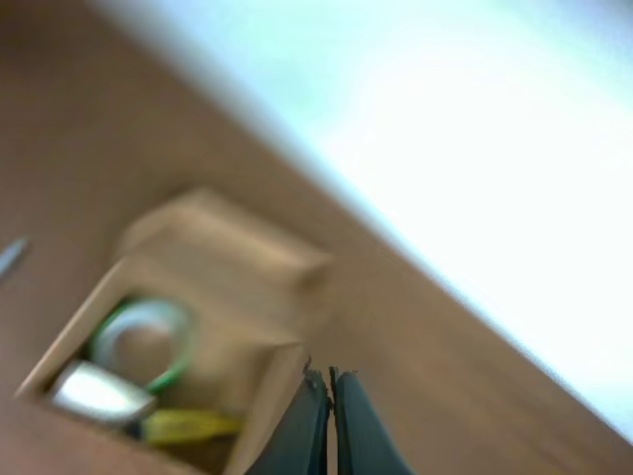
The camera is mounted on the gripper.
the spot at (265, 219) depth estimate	62.0 cm.
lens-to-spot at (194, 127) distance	66.3 cm.
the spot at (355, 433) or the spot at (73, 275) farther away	The spot at (73, 275).
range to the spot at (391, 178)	60.3 cm.
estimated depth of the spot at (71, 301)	50.4 cm.
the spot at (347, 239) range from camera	64.0 cm.
